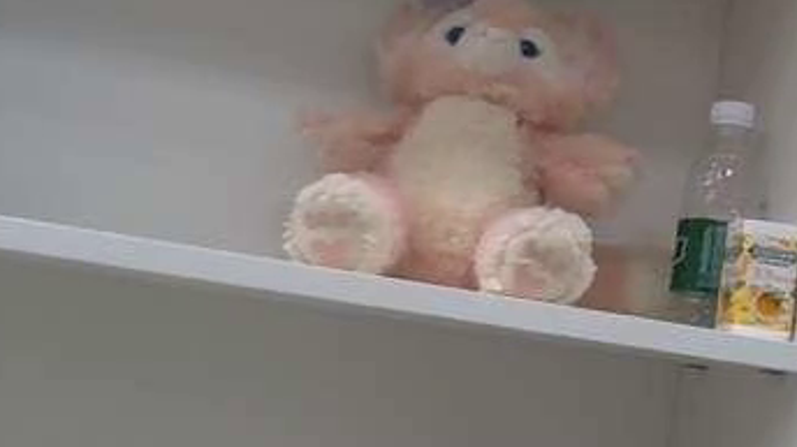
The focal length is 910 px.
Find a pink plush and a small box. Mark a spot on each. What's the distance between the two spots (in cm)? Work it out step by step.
Pink plush: pixel (464, 188), depth ≈ 63.1 cm
Small box: pixel (758, 281), depth ≈ 59.9 cm
Offset in the image plane ≈ 20.6 cm
Depth offset = 63.1 - 59.9 = 3.2 cm
Straight-line distance = √(offset in the image plane² + depth offset²) = √(20.6² + 3.2²) = 20.8 cm
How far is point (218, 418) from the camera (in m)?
0.736
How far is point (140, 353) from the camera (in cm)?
72.7
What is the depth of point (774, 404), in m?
0.613
